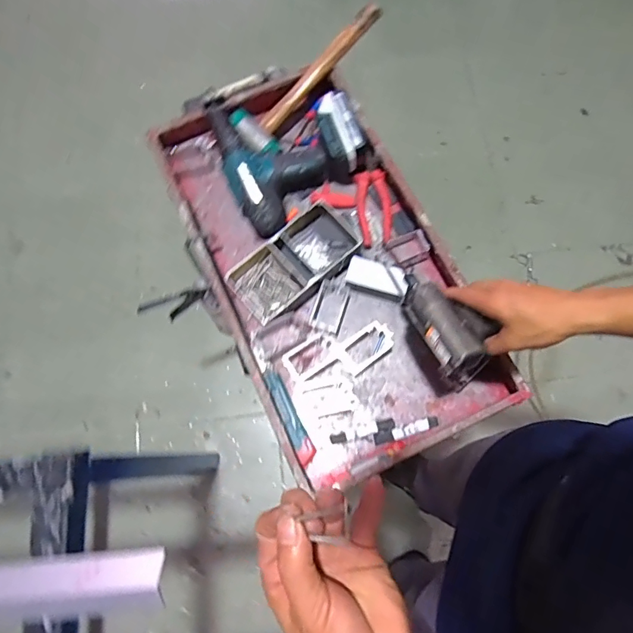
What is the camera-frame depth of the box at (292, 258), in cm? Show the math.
Edge pixels: (241, 304), (346, 223)
Physical size across the line of sight ≈ 21.4 cm
Size in pixels = sqrt((346 - 241)^2 + (304 - 223)^2) = 133 px
Focal length ≈ 460 px
Distance from the camera = focal length * physical size / size in pixels = 460 * 21.4 / 133 = 74.0 cm
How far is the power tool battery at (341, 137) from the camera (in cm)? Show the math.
Edge pixels: (323, 96), (355, 170)
Physical size across the line of sight ≈ 13.3 cm
Size in pixels = sqrt((355 - 323)^2 + (170 - 96)^2) = 81 px
Distance from the camera = focal length * physical size / size in pixels = 460 * 13.3 / 81 = 75.5 cm
